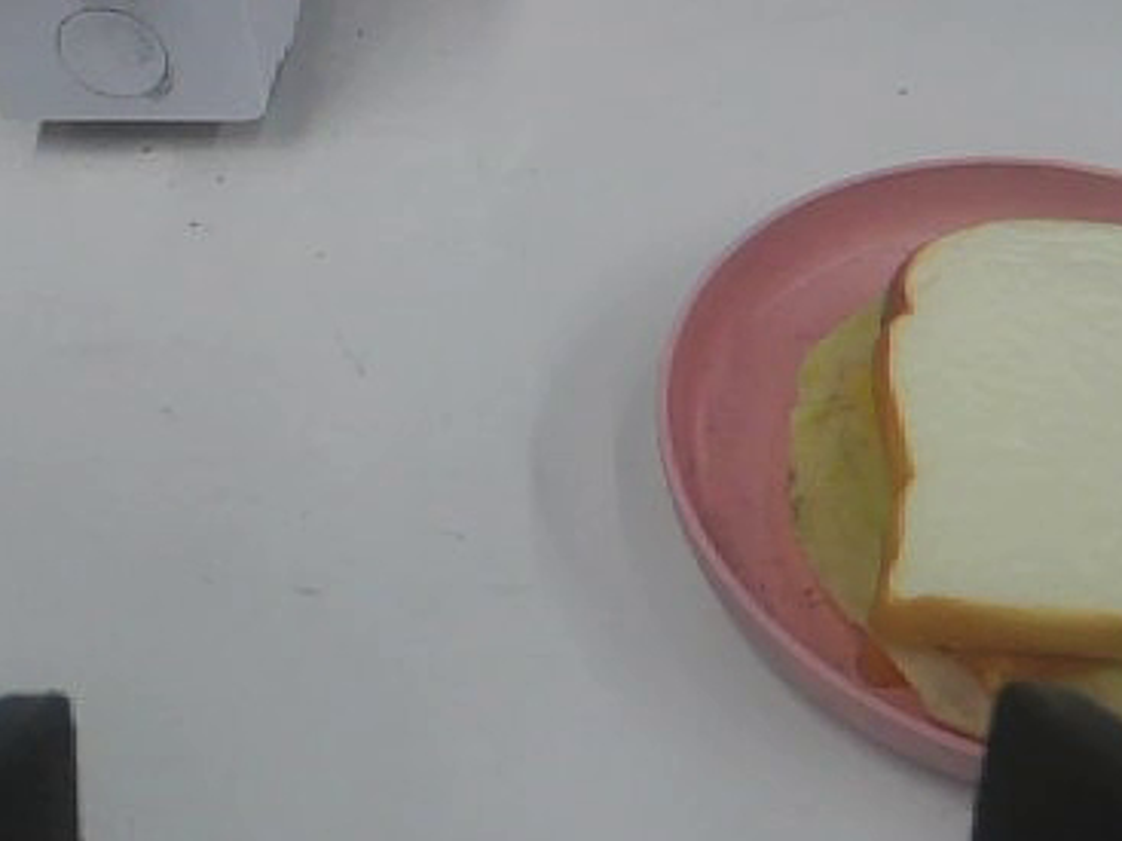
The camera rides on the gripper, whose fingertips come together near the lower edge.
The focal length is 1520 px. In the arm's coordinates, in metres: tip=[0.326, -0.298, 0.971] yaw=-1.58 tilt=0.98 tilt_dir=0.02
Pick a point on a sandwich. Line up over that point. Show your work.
Sandwich: pixel (1108, 448)
Going straight down, the gripper lands: below the image
Gap right in the image ≈ 0.141 m
Gap up in the image ≈ 0.166 m
Image right, in the arm's axes = (cos(yaw), sin(yaw)) = (cos(-1.58), sin(-1.58)) = (-0.009, -1.000)
Image up, in the arm's axes = (-sin(yaw), cos(yaw)) = (1.000, -0.009)
Move = gap right * image right + gap up * image up = 0.141 * (-0.009, -1.000) + 0.166 * (1.000, -0.009) = (0.165, -0.142) m
New position = tip + move = (0.326, -0.298) + (0.165, -0.142) = (0.491, -0.440) m
Distance to move = sqrt(0.165^2 + (-0.142)^2) = 0.218 m
Lined up before moving (within 0.02 m)? 0.218 >= 0.02, so no
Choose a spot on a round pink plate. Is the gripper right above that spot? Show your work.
Round pink plate: pixel (729, 356)
Going straight down, the gripper lands: below the image
Gap right in the image ≈ 0.058 m
Gap up in the image ≈ 0.232 m
Image right, in the arm's axes = (cos(yaw), sin(yaw)) = (cos(-1.58), sin(-1.58)) = (-0.009, -1.000)
Image up, in the arm's axes = (-sin(yaw), cos(yaw)) = (1.000, -0.009)
Move = gap right * image right + gap up * image up = 0.058 * (-0.009, -1.000) + 0.232 * (1.000, -0.009) = (0.231, -0.060) m
New position = tip + move = (0.326, -0.298) + (0.231, -0.060) = (0.557, -0.358) m
Distance to move = sqrt(0.231^2 + (-0.060)^2) = 0.239 m
Lined up (within 0.02 m)? 0.239 >= 0.02, so no
